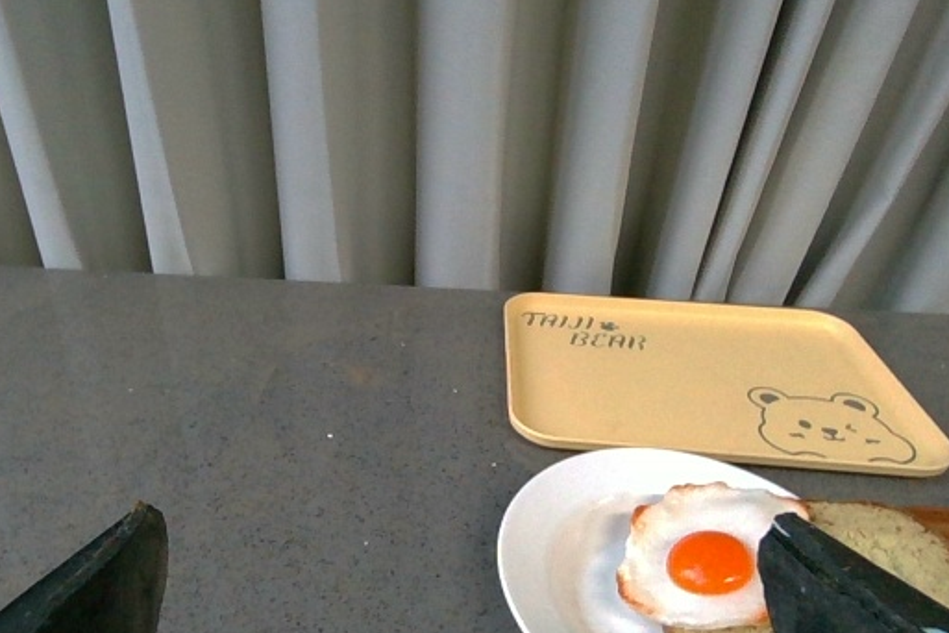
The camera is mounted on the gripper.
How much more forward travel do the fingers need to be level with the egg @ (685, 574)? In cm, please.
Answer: Estimated 19.0 cm.
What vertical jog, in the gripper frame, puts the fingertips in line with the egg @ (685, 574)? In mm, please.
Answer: It's 198 mm down.
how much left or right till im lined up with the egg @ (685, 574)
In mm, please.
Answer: About 138 mm to the right.
